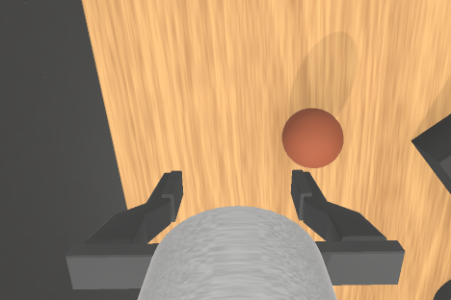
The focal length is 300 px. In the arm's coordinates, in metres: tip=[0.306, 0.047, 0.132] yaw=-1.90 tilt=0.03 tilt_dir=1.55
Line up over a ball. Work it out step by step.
Ball: pixel (312, 137)
Spot straight below the gripper: (241, 100)
Gap right in the image ≈ 0.062 m
Gap up in the image ≈ -0.017 m
Image right, in the arm's axes = (cos(yaw), sin(yaw)) = (cos(-1.90), sin(-1.90)) = (-0.323, -0.946)
Image up, in the arm's axes = (-sin(yaw), cos(yaw)) = (0.946, -0.323)
Move = gap right * image right + gap up * image up = 0.062 * (-0.323, -0.946) + (-0.017) * (0.946, -0.323) = (-0.036, -0.053) m
New position = tip + move = (0.306, 0.047) + (-0.036, -0.053) = (0.270, -0.006) m
Length of the move = sqrt((-0.036)^2 + (-0.053)^2) = 0.064 m
Lined up before moving (within 0.02 m)? 0.064 >= 0.02, so no
